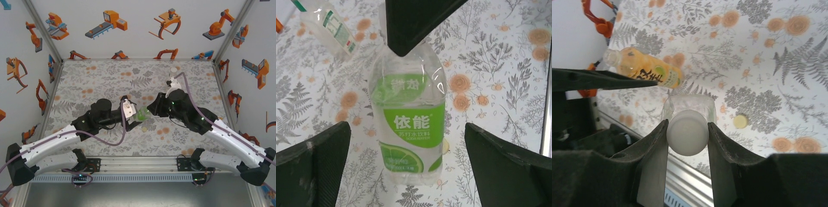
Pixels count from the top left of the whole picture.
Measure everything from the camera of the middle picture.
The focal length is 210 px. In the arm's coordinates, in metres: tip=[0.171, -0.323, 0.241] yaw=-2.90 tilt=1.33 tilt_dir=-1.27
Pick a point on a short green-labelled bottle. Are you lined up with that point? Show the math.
Short green-labelled bottle: pixel (409, 126)
Where the gripper would land if lowered vertically: (407, 126)
Offset right in the picture: about 0.001 m
Offset up in the picture: about 0.001 m
Picture right, in the arm's axes = (cos(yaw), sin(yaw)) = (cos(-2.90), sin(-2.90)) = (-0.971, -0.239)
Picture up, in the arm's axes = (-sin(yaw), cos(yaw)) = (0.239, -0.971)
Move = offset right * picture right + offset up * picture up = 0.001 * (-0.971, -0.239) + 0.001 * (0.239, -0.971) = (-0.001, -0.001) m
New position = tip + move = (0.171, -0.323) + (-0.001, -0.001) = (0.170, -0.324) m
Distance to move = sqrt((-0.001)^2 + (-0.001)^2) = 0.001 m
Lined up (within 0.02 m)? 0.001 < 0.02, so yes
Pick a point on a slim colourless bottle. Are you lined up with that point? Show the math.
Slim colourless bottle: pixel (323, 16)
Where the gripper would land if lowered vertically: (407, 126)
Offset right in the picture: about -0.194 m
Offset up in the picture: about 0.272 m
Picture right, in the arm's axes = (cos(yaw), sin(yaw)) = (cos(-2.90), sin(-2.90)) = (-0.971, -0.239)
Picture up, in the arm's axes = (-sin(yaw), cos(yaw)) = (0.239, -0.971)
Move = offset right * picture right + offset up * picture up = -0.194 * (-0.971, -0.239) + 0.272 * (0.239, -0.971) = (0.253, -0.218) m
New position = tip + move = (0.171, -0.323) + (0.253, -0.218) = (0.424, -0.541) m
Distance to move = sqrt(0.253^2 + (-0.218)^2) = 0.334 m
Lined up (within 0.02 m)? 0.334 >= 0.02, so no
